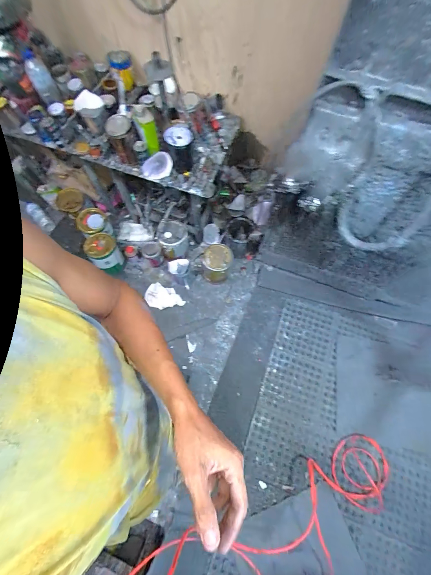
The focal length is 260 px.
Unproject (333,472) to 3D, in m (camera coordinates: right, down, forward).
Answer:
(0.539, 0.848, 1.181)

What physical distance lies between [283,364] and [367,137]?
1049 millimetres

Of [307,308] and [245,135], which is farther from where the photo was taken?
[307,308]

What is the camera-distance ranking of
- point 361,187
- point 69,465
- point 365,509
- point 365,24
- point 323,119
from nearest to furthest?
point 69,465
point 365,24
point 323,119
point 361,187
point 365,509

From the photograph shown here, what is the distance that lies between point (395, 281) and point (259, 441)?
1.007 m

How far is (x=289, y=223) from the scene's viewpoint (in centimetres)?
104.0

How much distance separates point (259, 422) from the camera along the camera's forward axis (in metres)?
1.270

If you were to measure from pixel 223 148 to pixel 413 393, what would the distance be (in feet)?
4.755

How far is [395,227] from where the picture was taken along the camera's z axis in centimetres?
91.6

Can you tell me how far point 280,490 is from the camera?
45.83 inches

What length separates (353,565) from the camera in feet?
3.451

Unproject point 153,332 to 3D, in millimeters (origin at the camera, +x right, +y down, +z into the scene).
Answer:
(-99, 71, 411)

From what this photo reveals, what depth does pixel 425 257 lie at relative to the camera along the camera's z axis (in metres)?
1.008

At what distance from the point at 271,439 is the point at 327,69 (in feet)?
4.620

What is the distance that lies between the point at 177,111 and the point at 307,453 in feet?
5.251

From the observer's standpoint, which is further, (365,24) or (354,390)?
(354,390)

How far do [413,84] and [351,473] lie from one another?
1.450m

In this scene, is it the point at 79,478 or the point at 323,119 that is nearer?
the point at 79,478

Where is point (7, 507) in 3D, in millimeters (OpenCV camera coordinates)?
(-135, 143, 167)

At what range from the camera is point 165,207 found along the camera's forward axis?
1416 millimetres

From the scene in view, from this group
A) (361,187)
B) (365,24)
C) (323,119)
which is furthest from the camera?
(361,187)

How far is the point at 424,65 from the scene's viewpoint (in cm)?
56.2

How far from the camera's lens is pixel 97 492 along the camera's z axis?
0.792 ft
